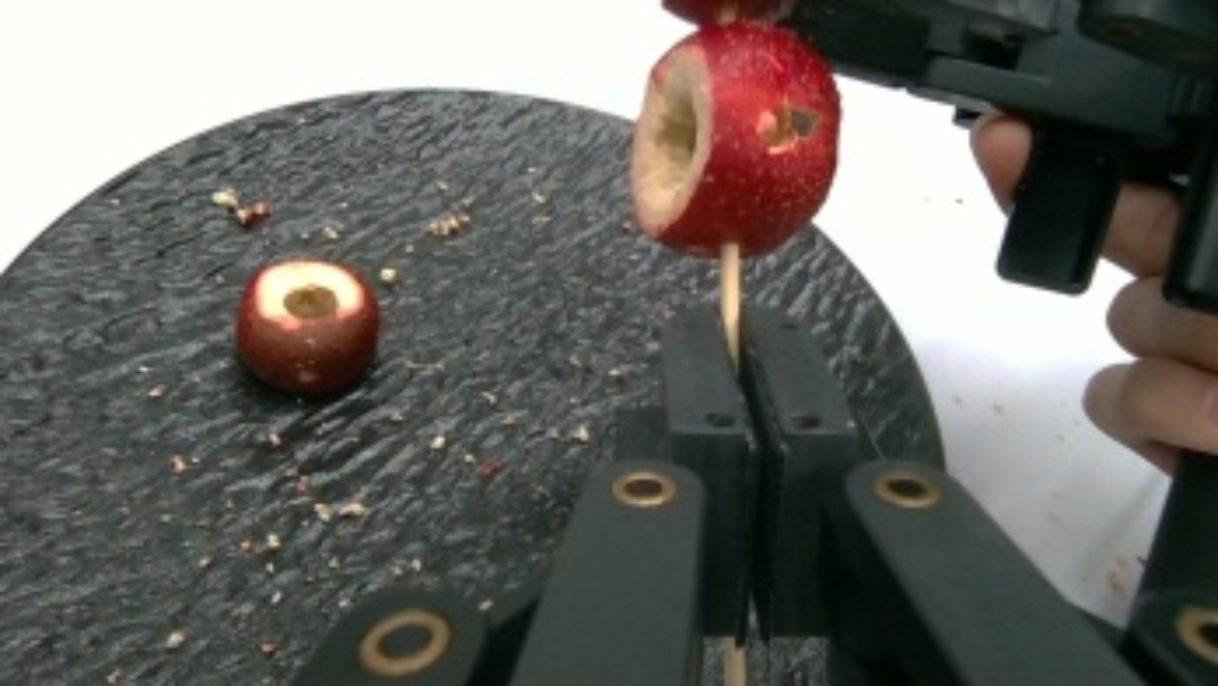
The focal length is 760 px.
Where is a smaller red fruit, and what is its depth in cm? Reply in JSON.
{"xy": [309, 309], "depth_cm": 16.2}
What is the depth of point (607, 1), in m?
0.355
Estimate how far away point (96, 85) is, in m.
0.235
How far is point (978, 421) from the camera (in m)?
0.222
